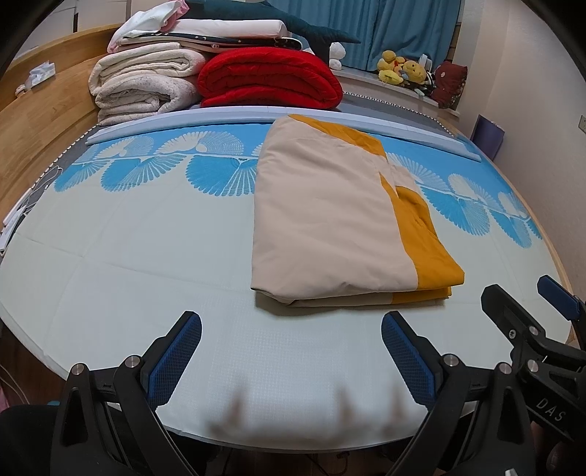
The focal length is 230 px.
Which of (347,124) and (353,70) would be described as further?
(353,70)

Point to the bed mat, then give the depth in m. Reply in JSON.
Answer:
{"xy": [128, 263], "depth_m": 0.299}

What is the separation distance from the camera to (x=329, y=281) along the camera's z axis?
0.246 metres

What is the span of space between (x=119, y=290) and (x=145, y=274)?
0.177 feet

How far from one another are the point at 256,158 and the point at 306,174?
0.218 m

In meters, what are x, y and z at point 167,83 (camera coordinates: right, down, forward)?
(-0.485, -0.641, 0.602)

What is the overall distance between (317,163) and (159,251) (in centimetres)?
30.3

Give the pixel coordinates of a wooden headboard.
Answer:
(41, 128)

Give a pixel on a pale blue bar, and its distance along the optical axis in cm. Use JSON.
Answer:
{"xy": [256, 118], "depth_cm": 66.9}

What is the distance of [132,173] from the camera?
0.454 m

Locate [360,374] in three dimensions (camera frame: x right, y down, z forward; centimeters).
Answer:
(8.3, 15.4, 23.5)

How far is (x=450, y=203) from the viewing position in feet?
1.636

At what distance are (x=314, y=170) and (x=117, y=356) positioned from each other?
0.414 m

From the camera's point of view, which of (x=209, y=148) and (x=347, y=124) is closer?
(x=209, y=148)

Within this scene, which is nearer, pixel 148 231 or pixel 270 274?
pixel 270 274

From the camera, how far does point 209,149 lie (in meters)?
0.536

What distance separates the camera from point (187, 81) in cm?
65.5

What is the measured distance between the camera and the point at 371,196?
1.091 ft

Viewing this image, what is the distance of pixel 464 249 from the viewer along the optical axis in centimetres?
39.0

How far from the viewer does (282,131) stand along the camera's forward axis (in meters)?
0.401
